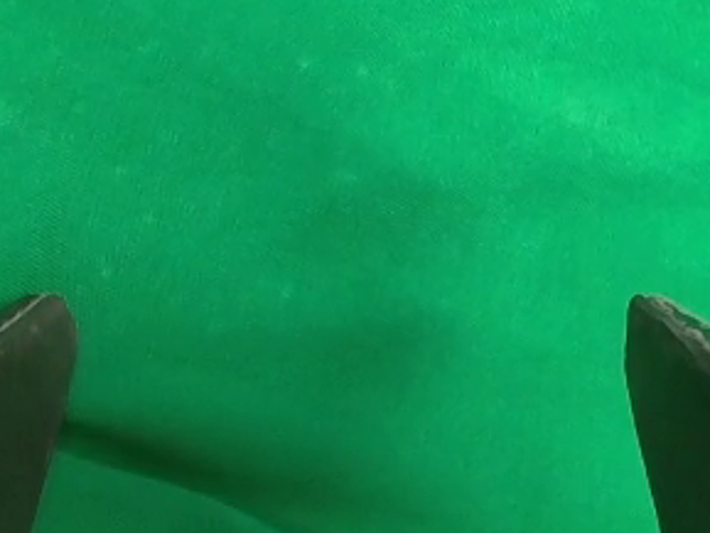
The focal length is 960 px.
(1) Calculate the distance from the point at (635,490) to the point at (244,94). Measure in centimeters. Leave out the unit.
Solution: 11.1
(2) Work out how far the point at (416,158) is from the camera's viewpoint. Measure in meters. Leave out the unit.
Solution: 0.178
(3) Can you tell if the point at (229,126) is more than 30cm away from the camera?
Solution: nope
